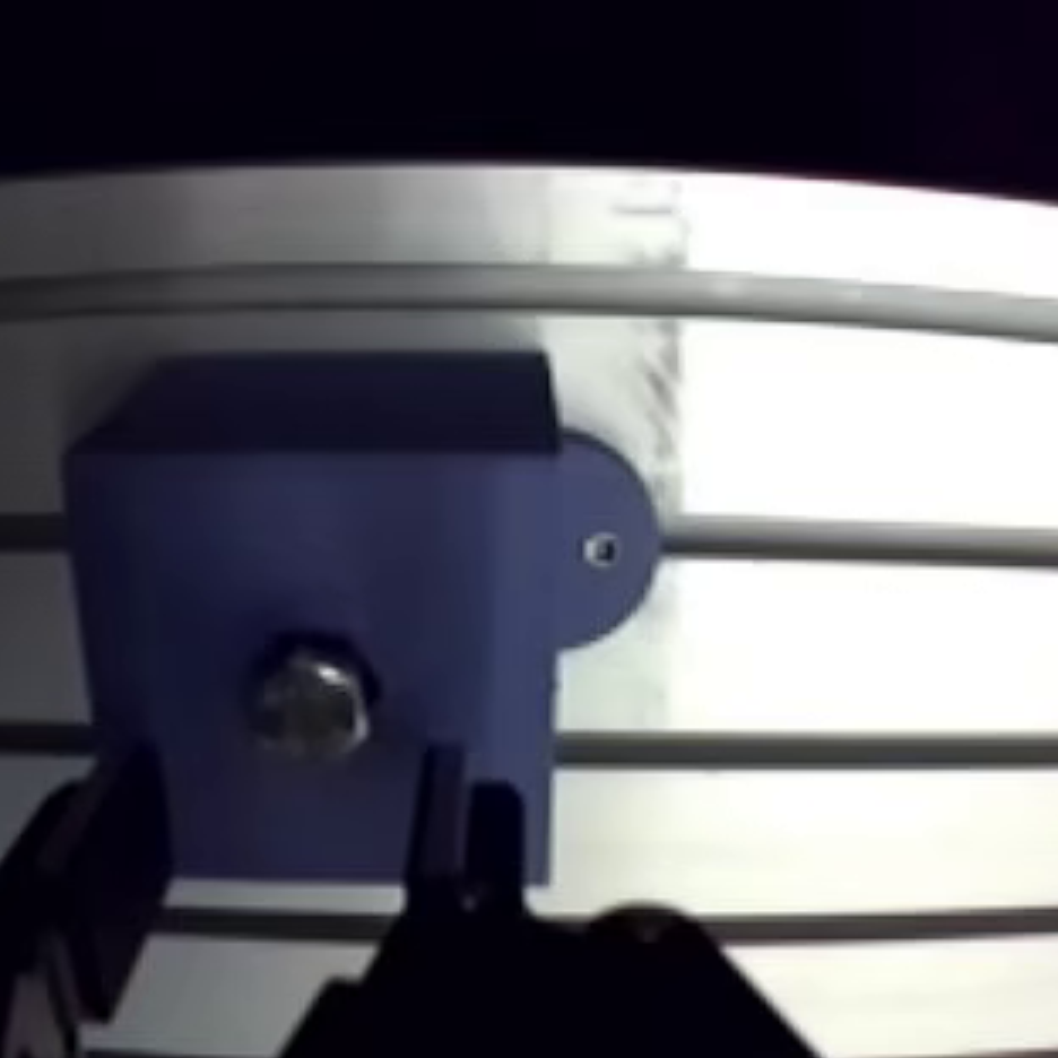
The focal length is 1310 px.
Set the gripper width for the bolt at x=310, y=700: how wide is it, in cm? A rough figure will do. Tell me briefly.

Just about 2 cm.

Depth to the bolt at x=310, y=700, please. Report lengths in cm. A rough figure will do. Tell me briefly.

About 19 cm from the camera.

